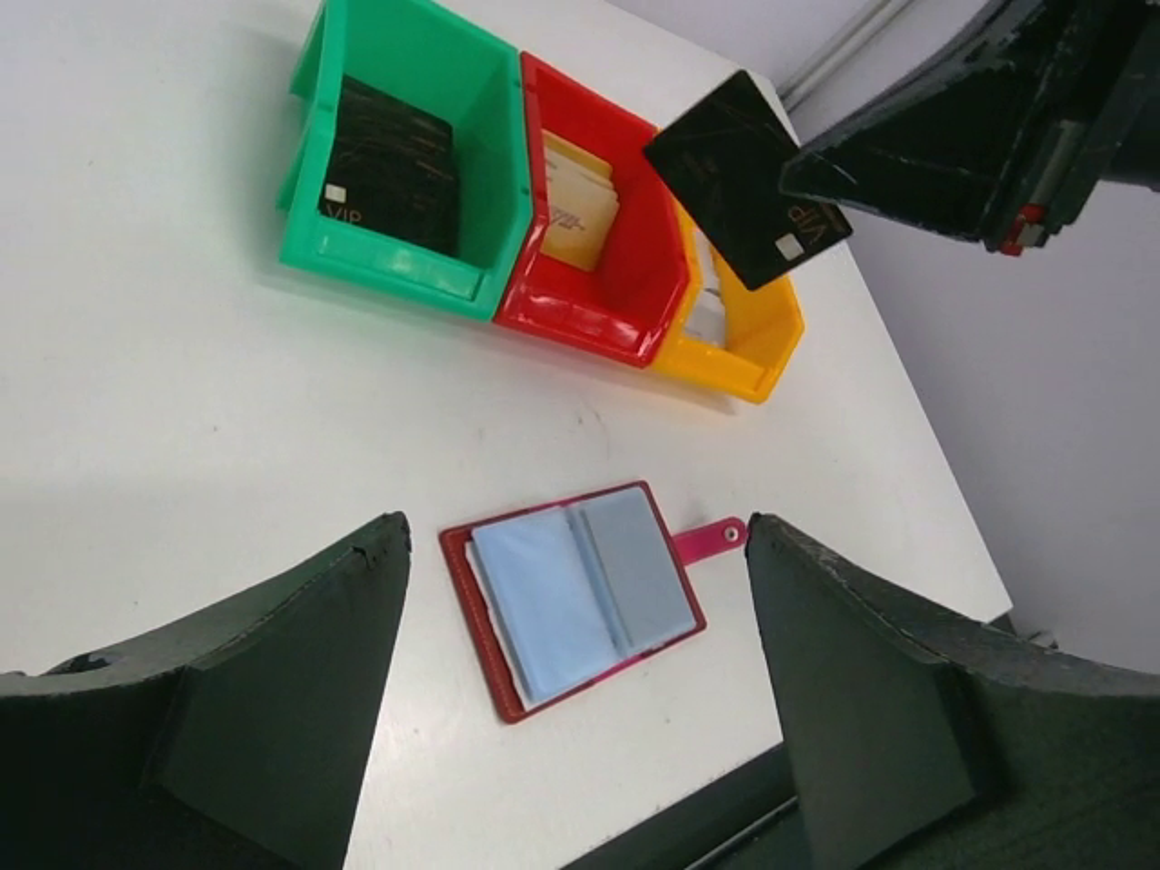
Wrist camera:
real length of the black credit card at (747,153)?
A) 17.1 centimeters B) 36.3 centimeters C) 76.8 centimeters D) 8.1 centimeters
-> D
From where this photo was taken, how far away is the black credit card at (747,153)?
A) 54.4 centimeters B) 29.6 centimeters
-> B
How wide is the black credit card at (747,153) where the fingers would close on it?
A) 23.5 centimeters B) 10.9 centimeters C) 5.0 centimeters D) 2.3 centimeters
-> C
